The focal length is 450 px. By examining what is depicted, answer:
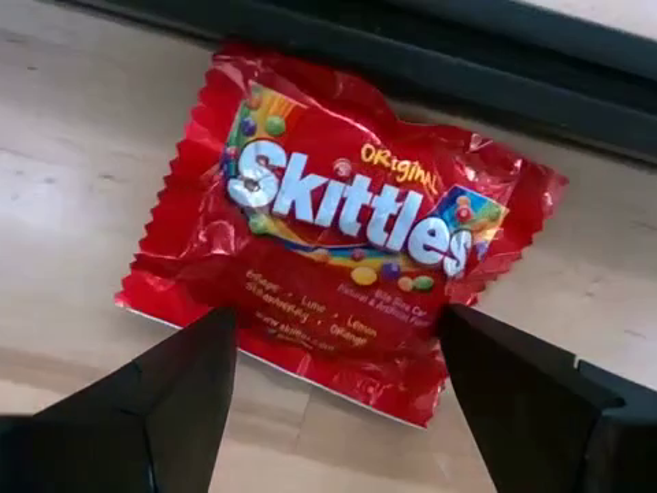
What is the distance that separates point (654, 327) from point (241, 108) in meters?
0.117

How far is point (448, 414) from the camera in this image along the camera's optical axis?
0.120m

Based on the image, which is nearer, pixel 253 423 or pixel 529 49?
pixel 529 49

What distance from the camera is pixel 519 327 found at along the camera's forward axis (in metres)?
0.116

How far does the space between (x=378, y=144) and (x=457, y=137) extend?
0.018 meters

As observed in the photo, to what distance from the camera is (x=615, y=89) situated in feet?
0.297

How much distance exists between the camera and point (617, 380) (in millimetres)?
70

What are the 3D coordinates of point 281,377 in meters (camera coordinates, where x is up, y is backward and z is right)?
(-0.035, -0.117, -0.013)

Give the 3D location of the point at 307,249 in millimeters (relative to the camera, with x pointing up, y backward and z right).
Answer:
(-1, -98, -5)

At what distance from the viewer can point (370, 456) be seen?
0.400 ft

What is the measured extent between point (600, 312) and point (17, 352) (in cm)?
15.3

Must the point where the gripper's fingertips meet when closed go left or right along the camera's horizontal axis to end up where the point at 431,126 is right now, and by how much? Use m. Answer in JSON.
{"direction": "right", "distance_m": 0.018}

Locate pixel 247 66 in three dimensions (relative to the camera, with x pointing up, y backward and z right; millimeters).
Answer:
(39, -94, -18)

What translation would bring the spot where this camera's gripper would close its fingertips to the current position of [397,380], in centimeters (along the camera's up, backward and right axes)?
(-1.5, -0.3, 1.3)

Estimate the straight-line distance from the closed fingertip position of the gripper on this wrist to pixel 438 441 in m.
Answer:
0.044

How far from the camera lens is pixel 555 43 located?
0.088 metres

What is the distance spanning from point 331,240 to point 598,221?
2.65 inches

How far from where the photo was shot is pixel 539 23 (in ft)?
0.290

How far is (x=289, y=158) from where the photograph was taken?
94 mm

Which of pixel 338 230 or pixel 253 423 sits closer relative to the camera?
pixel 338 230

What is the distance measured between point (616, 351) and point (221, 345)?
0.332 ft

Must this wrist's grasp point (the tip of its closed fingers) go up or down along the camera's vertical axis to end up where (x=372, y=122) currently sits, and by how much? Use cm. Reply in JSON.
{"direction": "up", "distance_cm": 4.5}

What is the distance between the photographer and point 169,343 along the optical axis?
3.17 inches

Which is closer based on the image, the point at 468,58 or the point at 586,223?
the point at 468,58
